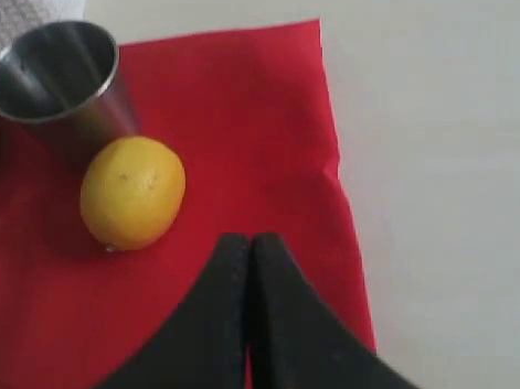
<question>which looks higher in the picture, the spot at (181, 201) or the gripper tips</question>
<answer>The spot at (181, 201)</answer>
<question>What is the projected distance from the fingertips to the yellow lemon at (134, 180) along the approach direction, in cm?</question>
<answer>Approximately 15.9 centimeters</answer>
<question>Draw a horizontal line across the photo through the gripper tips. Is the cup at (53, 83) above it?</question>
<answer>Yes</answer>
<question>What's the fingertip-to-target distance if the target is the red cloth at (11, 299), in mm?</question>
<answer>Approximately 247 millimeters</answer>
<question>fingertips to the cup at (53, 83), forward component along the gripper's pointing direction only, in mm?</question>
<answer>Approximately 245 millimeters</answer>
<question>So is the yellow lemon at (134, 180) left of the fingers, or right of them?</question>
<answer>Left</answer>
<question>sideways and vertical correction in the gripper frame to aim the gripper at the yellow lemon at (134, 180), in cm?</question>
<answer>Left by 5.9 centimeters, down by 5.6 centimeters</answer>
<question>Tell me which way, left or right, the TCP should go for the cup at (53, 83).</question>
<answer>Left</answer>
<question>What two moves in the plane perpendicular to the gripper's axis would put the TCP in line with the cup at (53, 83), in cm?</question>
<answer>Left by 12.5 centimeters, down by 2.8 centimeters</answer>
